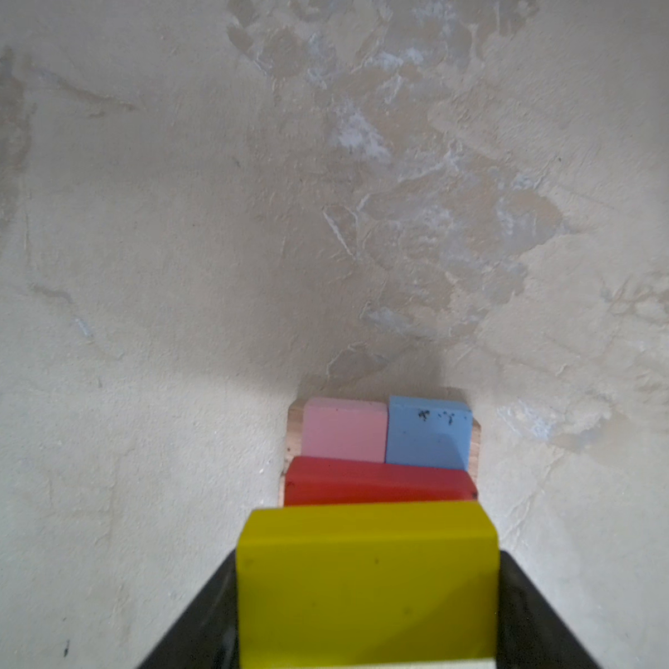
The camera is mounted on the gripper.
### If image x increased to the left instead, would the x of the light blue block at 430,426 minus the x of the red block at 322,479 be positive or negative?
negative

### A tight bounding box around the light blue block at 430,426 must grow to also include the red block at 322,479. Which side edge has to be pushed outward, the right or left one?
left

### If this scene were split into depth-ordered layers for compositing, would the layer for the yellow block at 367,583 sit below the layer for the pink block at 344,426?
no

